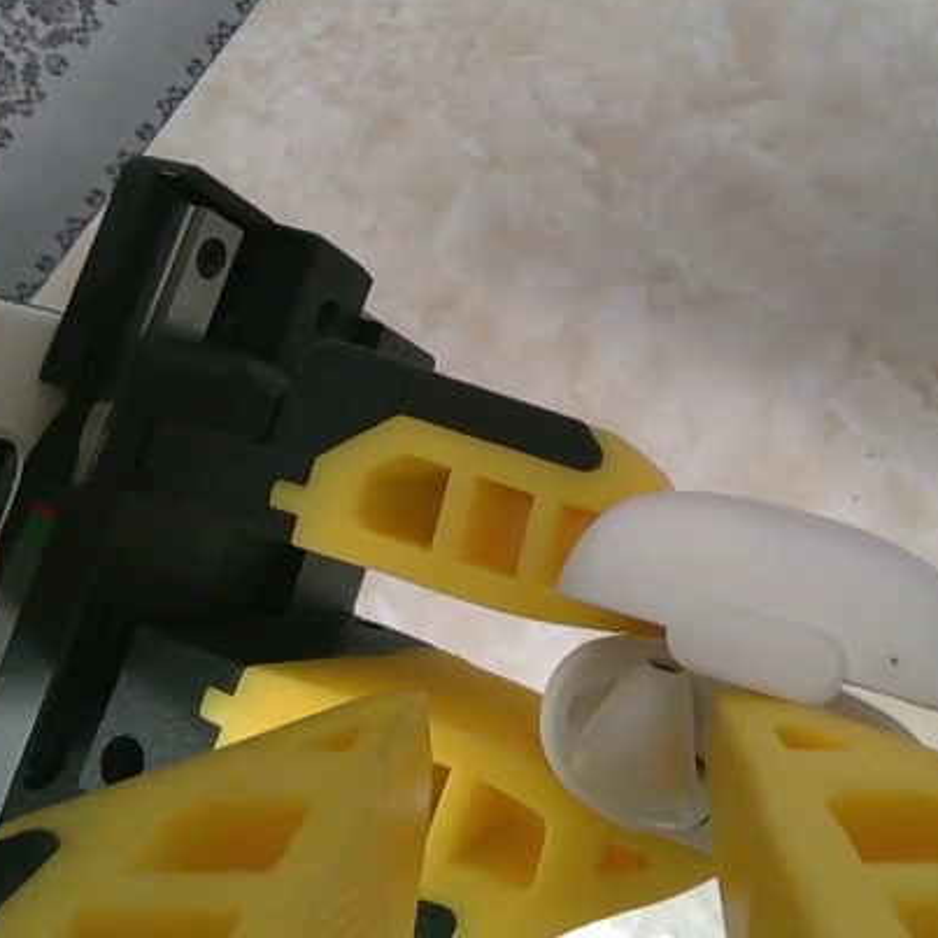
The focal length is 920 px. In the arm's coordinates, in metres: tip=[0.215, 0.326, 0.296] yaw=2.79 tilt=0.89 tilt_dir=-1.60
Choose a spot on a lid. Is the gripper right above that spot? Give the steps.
Lid: pixel (773, 576)
Spot straight below the gripper: (600, 736)
Offset right in the picture ≈ 0.021 m
Offset up in the picture ≈ 0.014 m
Picture right, in the arm's axes = (cos(yaw), sin(yaw)) = (cos(2.79), sin(2.79)) = (-0.939, 0.344)
Picture up, in the arm's axes = (-sin(yaw), cos(yaw)) = (-0.344, -0.939)
Move = offset right × picture right + offset up × picture up = 0.021 × (-0.939, 0.344) + 0.014 × (-0.344, -0.939) = (-0.025, -0.006) m
New position = tip + move = (0.215, 0.326) + (-0.025, -0.006) = (0.190, 0.320) m
Distance to move = √((-0.025)² + (-0.006)²) = 0.026 m
Lined up (within 0.02 m)? 0.026 ≥ 0.02, so no
